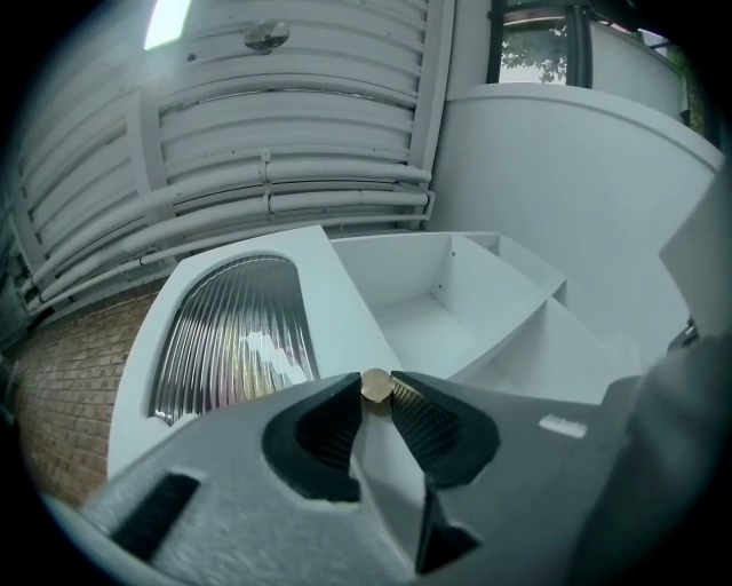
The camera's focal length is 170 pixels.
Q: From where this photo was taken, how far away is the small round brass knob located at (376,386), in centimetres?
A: 10 centimetres
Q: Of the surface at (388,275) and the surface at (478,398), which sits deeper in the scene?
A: the surface at (388,275)
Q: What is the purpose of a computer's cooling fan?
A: It moves air to carry heat away from the components so that they do not overheat.
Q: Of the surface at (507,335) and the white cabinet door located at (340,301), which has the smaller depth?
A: the white cabinet door located at (340,301)
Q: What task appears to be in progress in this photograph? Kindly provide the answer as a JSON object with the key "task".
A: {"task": "using the gripper to open or close a white cabinet door by its knob"}
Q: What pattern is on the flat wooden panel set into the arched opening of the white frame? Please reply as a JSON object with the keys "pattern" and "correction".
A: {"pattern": "ridged lines", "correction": "The panel in the arched opening is not flat wood; it is a clear, ribbed, glass-like panel."}
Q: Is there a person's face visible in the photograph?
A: No, none is visible.
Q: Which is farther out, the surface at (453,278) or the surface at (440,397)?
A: the surface at (453,278)
